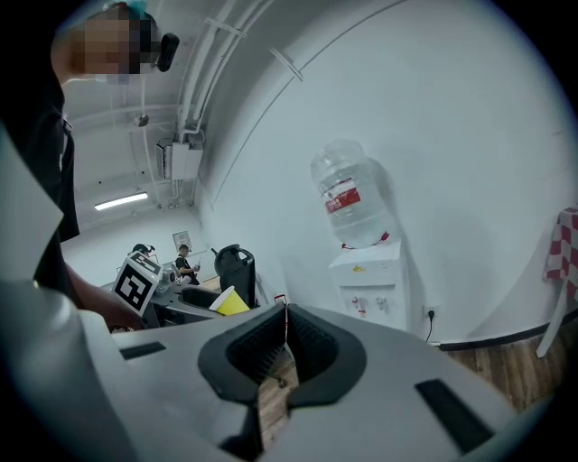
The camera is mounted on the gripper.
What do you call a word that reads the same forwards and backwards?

It is called a palindrome, and 'level' is one example.

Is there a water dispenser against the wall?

Yes, there is.

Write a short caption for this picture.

A gripper's wide-angle view of a white-walled workspace with a bottled water dispenser and people nearby.

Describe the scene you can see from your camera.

You are looking along a white-walled indoor room with pipes and a lit lamp on the ceiling, and your dark gripper jaws are at the bottom of the view. A water dispenser with a large clear bottle stands by the wall, and a person in dark clothing is close by on the left. Farther back there are other people, a black chair and some desks, and a red and white checked cloth is at the right edge.

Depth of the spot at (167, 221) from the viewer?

291.9 cm

